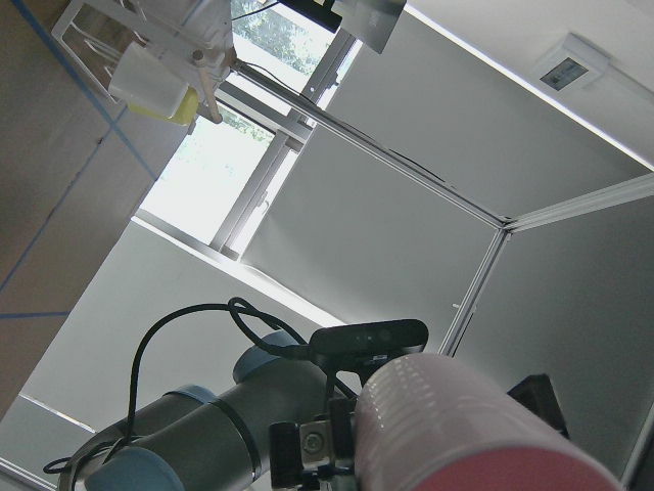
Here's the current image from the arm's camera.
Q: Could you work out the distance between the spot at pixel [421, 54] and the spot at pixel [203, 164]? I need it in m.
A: 1.41 meters.
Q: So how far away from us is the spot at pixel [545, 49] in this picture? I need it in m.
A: 2.47 meters.
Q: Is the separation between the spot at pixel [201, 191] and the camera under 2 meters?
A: No.
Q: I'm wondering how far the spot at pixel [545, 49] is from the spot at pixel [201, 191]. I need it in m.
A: 1.99 meters.
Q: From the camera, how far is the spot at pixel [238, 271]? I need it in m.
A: 2.45 meters.
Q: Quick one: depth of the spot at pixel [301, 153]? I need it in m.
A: 2.58 meters.
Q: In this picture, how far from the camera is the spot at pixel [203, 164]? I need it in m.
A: 2.70 meters.
